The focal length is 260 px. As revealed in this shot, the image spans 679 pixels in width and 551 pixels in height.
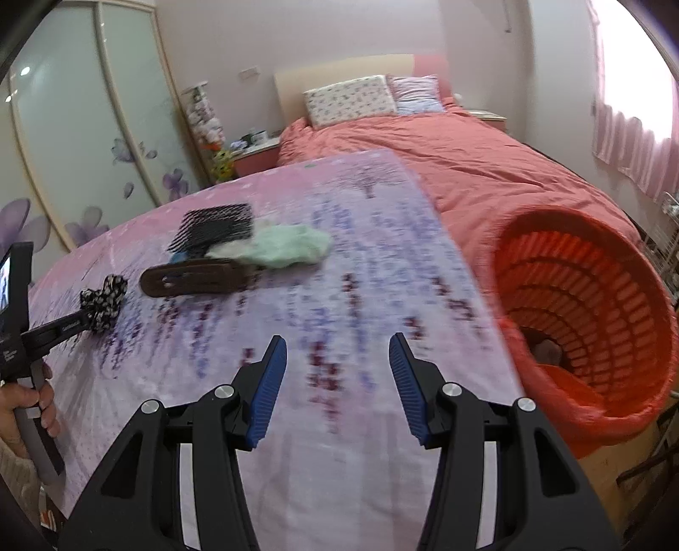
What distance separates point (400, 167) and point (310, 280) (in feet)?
0.814

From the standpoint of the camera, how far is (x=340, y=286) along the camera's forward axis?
0.670ft

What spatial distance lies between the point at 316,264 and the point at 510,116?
3.124 m

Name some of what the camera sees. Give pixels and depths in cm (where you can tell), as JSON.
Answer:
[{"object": "brown wooden comb", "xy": [195, 279], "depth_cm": 21.2}, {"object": "black bristle brush", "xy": [214, 228], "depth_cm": 24.3}, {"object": "mint green cloth", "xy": [280, 247], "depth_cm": 22.6}, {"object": "orange slatted basket", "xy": [594, 262]}]

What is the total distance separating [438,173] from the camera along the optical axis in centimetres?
90.5

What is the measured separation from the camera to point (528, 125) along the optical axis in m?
2.006

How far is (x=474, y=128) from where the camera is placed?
134.5 cm

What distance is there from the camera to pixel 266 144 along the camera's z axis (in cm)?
184.0

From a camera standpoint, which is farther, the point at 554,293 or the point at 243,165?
the point at 243,165

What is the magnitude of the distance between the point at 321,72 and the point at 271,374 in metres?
2.296

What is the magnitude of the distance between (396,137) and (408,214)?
4.397 feet

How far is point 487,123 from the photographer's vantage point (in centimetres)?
174.8

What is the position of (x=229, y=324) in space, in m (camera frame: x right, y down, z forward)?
(-0.088, 0.039, 0.194)

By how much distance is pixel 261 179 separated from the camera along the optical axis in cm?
41.5

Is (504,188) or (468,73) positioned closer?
(504,188)

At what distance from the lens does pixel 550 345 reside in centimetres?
33.6

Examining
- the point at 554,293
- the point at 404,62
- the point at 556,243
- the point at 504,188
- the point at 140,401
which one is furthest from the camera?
the point at 404,62

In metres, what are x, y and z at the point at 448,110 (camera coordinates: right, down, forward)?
(0.903, -1.377, 1.716)
